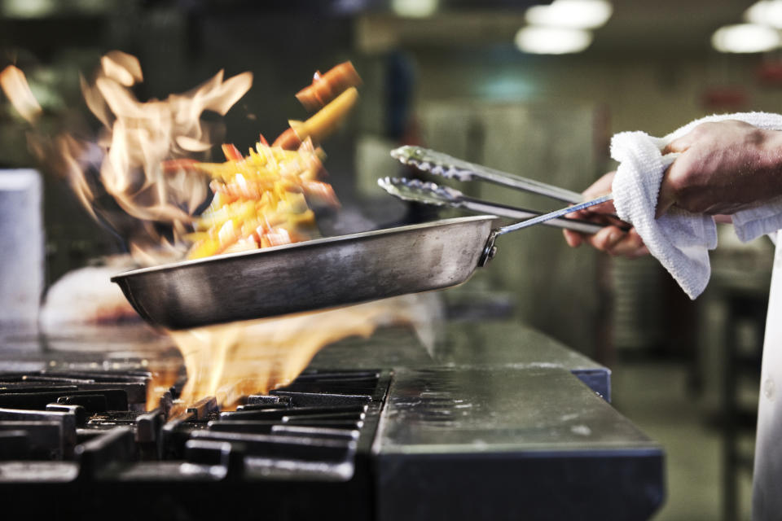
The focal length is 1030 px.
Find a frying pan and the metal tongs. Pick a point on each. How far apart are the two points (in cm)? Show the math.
Frying pan: at (319, 273), depth ≈ 68.5 cm
Metal tongs: at (481, 206), depth ≈ 79.5 cm
Gap in the image plane ≈ 12.7 cm
Depth gap = 79.5 - 68.5 = 11.0 cm
Total distance = √(gap in the image plane² + depth gap²) = √(12.7² + 11.0²) = 16.8 cm
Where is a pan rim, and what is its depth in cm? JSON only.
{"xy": [296, 247], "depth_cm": 67.1}
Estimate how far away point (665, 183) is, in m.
0.696
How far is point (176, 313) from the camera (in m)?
0.706
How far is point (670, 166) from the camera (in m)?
0.695
